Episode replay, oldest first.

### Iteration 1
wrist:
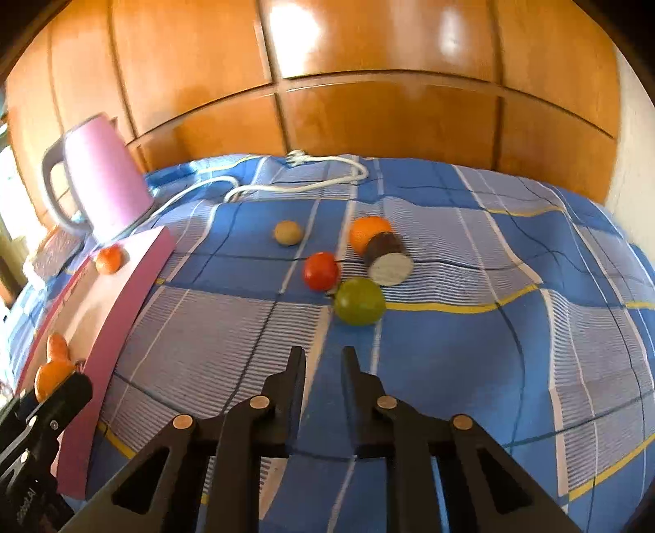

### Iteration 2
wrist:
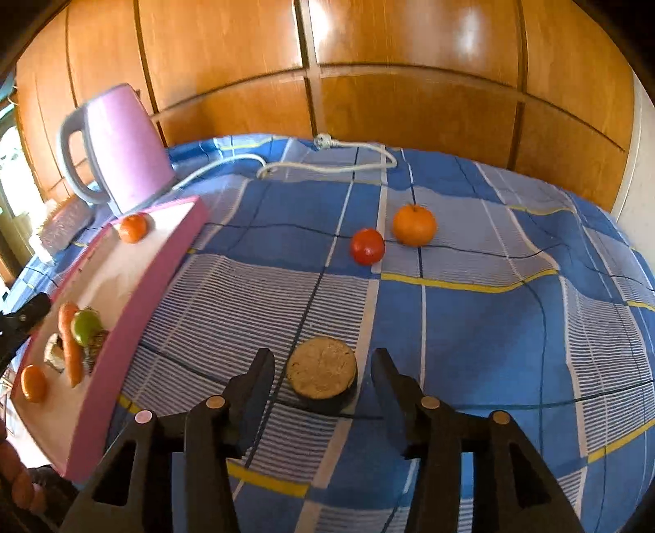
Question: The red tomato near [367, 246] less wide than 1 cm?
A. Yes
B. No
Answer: B

